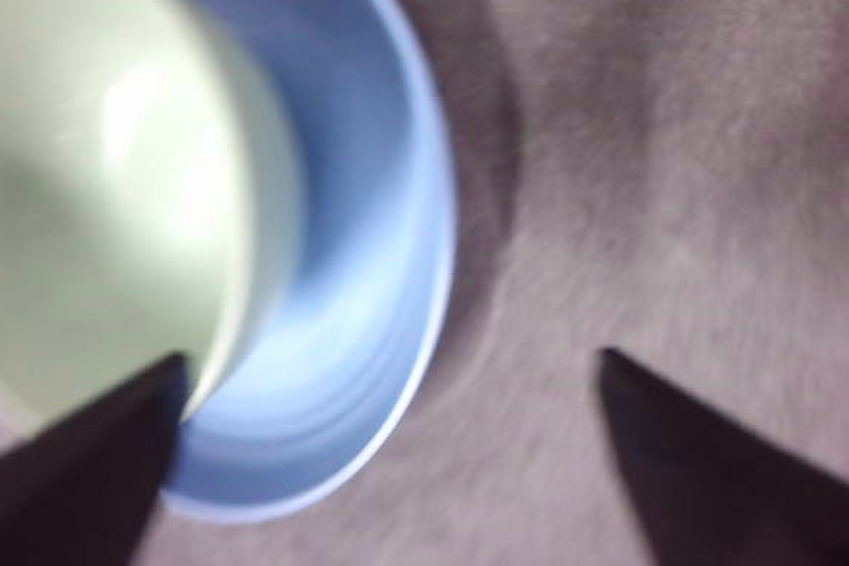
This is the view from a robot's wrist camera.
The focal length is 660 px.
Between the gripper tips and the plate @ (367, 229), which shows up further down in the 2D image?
the gripper tips

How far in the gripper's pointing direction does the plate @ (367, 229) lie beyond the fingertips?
0.086 m

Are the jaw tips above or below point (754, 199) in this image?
below

